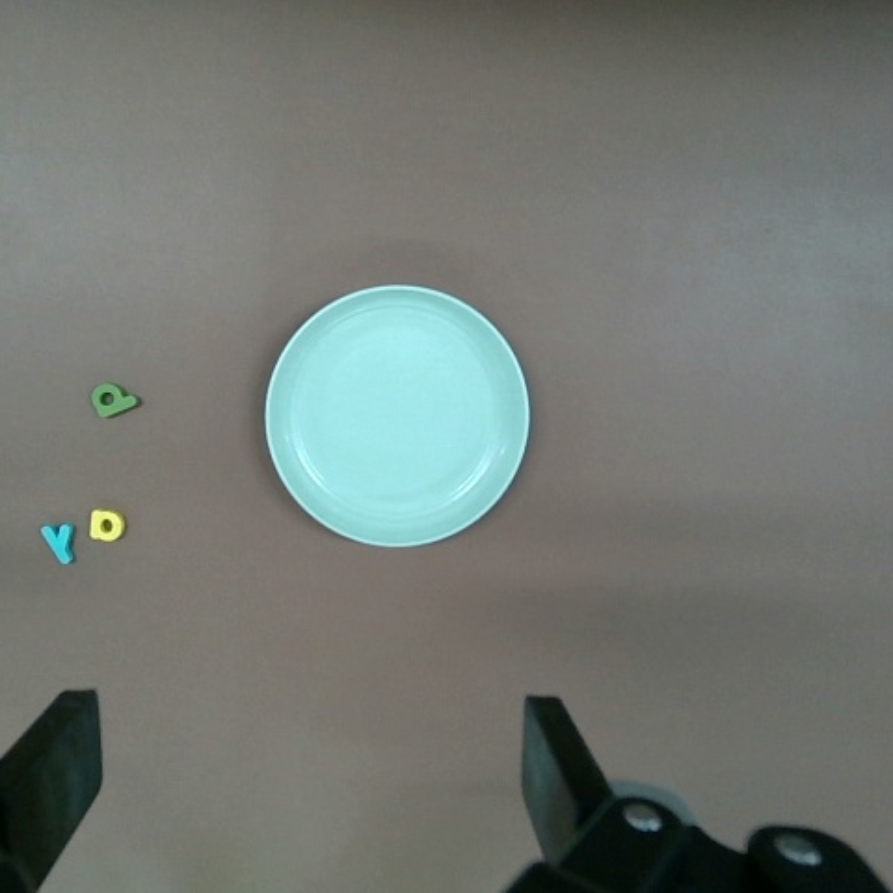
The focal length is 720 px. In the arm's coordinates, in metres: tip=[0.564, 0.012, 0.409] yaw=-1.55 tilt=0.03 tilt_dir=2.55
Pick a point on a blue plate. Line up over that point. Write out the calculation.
Blue plate: at (395, 400)
Spot straight below the gripper: (354, 454)
Error right in the picture ≈ 0.033 m
Error up in the picture ≈ 0.041 m
Picture right, in the arm's axes = (cos(yaw), sin(yaw)) = (cos(-1.55), sin(-1.55)) = (0.021, -1.000)
Picture up, in the arm's axes = (-sin(yaw), cos(yaw)) = (1.000, 0.021)
Move = error right · picture right + error up · picture up = 0.033 · (0.021, -1.000) + 0.041 · (1.000, 0.021) = (0.042, -0.032) m
New position = tip + move = (0.564, 0.012) + (0.042, -0.032) = (0.606, -0.020) m
Distance to move = √(0.042² + (-0.032)²) = 0.053 m
Already lined up (within 0.02 m)? 0.053 ≥ 0.02, so no
